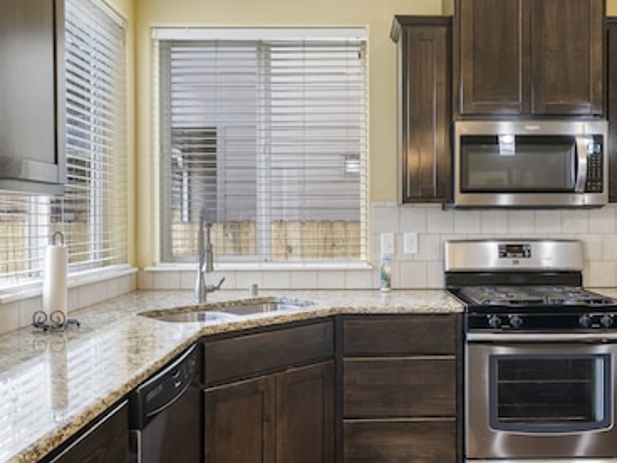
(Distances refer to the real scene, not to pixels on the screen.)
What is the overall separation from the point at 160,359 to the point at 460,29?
2188 millimetres

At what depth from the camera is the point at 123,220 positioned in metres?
3.32

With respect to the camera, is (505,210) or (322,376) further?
(505,210)

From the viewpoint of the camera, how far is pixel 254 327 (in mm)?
2431

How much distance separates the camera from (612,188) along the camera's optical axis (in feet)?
9.78

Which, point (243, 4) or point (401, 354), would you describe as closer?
point (401, 354)

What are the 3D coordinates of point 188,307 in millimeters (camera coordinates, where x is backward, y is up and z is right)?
(-2749, -349, -542)

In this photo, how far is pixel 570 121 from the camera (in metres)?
2.90

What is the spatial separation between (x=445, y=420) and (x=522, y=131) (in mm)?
1475

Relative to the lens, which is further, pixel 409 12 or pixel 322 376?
pixel 409 12

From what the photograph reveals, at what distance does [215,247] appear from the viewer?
11.3 ft

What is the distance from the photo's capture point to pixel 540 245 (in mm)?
3190

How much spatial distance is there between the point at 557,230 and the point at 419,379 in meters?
1.26

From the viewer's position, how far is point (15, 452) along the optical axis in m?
1.06

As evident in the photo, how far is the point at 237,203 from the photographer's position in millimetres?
3437

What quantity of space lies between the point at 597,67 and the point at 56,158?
254cm

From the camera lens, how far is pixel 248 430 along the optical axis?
2423mm

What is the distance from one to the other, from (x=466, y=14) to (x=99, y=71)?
6.18 ft

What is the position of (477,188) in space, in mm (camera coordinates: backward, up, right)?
(-2957, 221, 869)

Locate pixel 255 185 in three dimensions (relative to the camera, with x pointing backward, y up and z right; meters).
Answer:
(-3.44, 0.27, -0.30)

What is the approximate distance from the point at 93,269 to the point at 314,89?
1.55 meters
